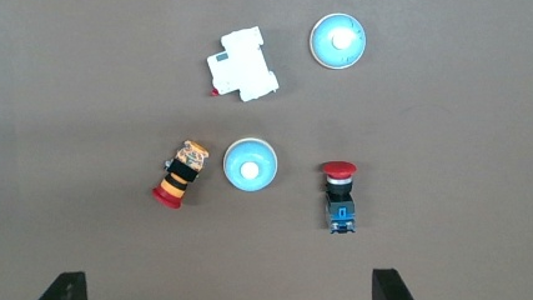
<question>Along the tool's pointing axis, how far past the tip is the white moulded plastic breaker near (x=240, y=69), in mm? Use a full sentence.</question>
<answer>The gripper's remaining advance to be level with the white moulded plastic breaker near (x=240, y=69) is 385 mm.</answer>
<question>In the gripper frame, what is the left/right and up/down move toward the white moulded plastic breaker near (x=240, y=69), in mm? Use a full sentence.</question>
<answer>The alignment correction needed for the white moulded plastic breaker near (x=240, y=69) in the gripper's frame is 9 mm left and 53 mm up.</answer>
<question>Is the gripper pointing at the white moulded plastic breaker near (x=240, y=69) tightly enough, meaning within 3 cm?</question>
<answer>nope</answer>
